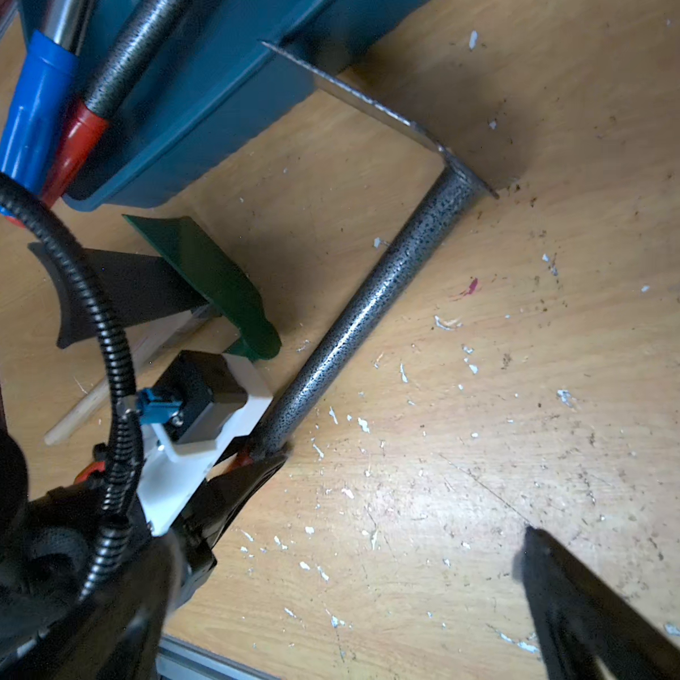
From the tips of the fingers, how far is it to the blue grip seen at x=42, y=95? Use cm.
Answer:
Estimated at 30.8 cm.
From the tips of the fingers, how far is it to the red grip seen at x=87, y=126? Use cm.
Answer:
Estimated at 31.2 cm.
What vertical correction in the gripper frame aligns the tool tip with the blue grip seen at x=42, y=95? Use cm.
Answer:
Shift 10.8 cm up.
